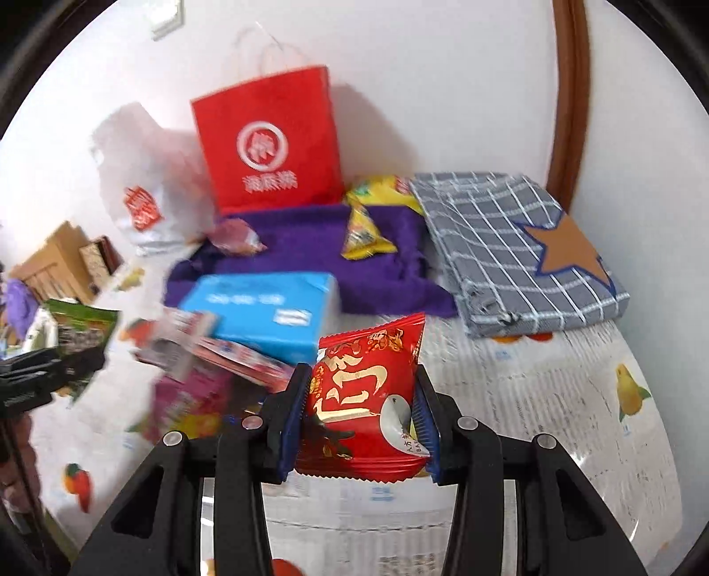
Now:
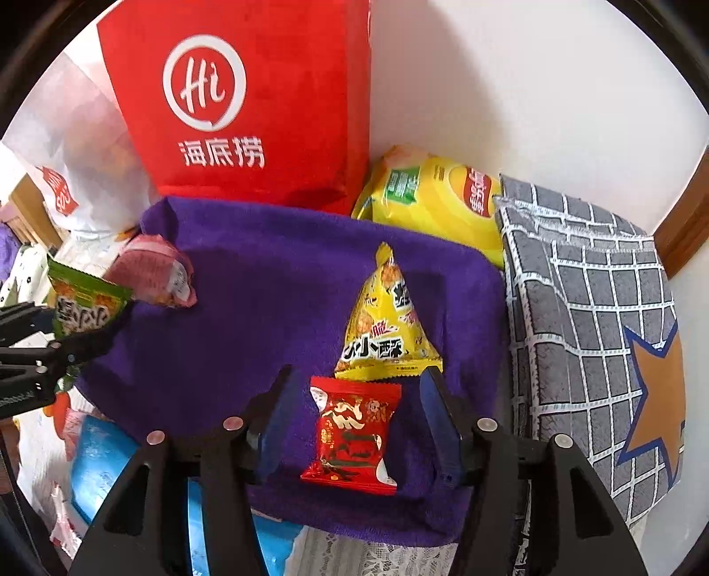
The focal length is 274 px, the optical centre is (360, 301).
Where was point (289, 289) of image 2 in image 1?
[314, 239]
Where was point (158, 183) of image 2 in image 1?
[222, 206]
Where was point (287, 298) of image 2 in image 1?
[314, 242]
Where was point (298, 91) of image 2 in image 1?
[310, 147]
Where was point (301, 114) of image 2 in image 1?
[312, 157]
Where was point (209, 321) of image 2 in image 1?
[272, 257]
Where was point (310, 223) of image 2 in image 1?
[320, 211]
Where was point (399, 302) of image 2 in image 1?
[366, 216]
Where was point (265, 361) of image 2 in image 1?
[308, 262]
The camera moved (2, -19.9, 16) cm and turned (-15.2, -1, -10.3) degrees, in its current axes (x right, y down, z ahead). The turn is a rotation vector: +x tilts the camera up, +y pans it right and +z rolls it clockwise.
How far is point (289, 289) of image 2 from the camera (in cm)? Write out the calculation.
Same point in image 1: (314, 239)
Lens distortion: small
With the camera's turn undone = (314, 239) rotated by (15.2, 1, 10.3) degrees = (334, 148)
Shift in y = 148 − 289 = -141 px
Pixels from centre = 148 − 301 = -153 px
Depth = (focal length × move down − pixels from centre × move ahead) / shift = (274 × (-19.9) − (-153) × 16) / (-141) = (-5452.6 − (-2448)) / (-141) = -3004.6 / (-141) = 21.3 cm
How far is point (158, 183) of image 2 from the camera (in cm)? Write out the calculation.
Same point in image 1: (222, 206)
Lens distortion: too large to triangulate
Depth by eye ≈ 21.8 cm
